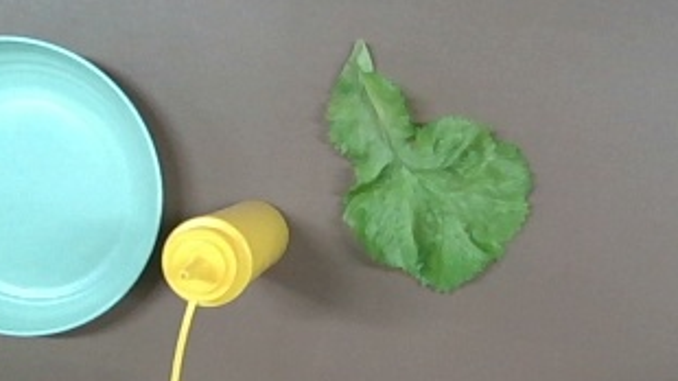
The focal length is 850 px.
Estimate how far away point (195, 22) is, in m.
0.559
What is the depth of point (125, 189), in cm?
57.3
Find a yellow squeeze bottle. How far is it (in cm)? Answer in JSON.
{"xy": [224, 255], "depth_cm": 43.1}
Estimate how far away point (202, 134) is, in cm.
57.2
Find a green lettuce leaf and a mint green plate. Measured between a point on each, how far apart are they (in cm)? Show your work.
Green lettuce leaf: pixel (431, 189), depth: about 56.0 cm
Mint green plate: pixel (16, 189), depth: about 57.7 cm
Gap in the image plane: about 28.4 cm
Depth gap = 57.7 - 56.0 = 1.7 cm
Total distance = sqrt(gap in the image plane^2 + depth gap^2) = sqrt(28.4^2 + 1.7^2) = 28.5 cm
